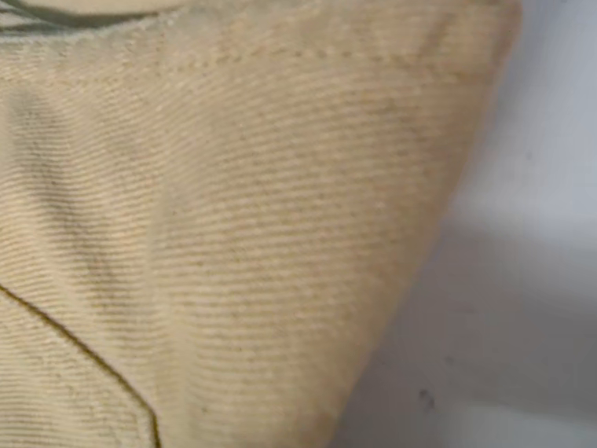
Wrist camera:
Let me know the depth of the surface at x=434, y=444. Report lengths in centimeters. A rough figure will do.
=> about 12 cm
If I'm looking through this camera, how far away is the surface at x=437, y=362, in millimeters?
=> about 117 mm
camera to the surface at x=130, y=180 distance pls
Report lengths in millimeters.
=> about 114 mm
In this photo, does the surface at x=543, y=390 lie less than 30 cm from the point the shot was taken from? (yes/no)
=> yes
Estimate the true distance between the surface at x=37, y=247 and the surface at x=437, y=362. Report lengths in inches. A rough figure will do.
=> about 4 in
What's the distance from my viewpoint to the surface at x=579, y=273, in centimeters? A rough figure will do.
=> about 11 cm
